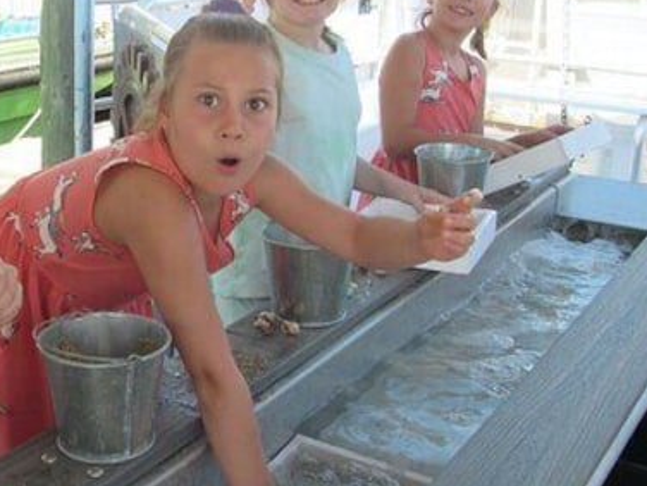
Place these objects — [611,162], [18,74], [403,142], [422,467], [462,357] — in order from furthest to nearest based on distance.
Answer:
[18,74], [611,162], [403,142], [462,357], [422,467]

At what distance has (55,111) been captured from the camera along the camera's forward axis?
16.5 feet

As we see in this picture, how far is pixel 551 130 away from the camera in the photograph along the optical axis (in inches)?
129

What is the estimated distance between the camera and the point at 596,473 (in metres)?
1.53

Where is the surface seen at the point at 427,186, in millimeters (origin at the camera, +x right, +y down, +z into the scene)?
(266, -145, 2680)

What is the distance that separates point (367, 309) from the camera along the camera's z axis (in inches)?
80.6

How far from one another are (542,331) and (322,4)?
0.97 m

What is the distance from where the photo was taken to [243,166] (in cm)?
159

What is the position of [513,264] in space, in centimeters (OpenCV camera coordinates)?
(51, 6, 282)

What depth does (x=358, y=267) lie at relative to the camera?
7.48 ft

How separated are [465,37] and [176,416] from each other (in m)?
2.05

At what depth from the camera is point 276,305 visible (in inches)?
76.0

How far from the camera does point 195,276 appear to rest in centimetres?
147

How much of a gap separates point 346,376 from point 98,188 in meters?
0.63

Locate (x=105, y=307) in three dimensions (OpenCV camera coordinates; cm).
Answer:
(-39, 12, 180)

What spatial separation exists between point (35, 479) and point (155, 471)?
0.56ft

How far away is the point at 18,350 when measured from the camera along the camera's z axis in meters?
1.82

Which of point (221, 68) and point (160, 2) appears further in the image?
point (160, 2)

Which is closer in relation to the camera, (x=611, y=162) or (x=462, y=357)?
(x=462, y=357)

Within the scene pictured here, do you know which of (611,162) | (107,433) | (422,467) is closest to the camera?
(107,433)

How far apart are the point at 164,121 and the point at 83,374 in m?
0.49

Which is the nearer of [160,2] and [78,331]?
[78,331]

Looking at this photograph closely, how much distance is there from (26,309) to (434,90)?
162 cm
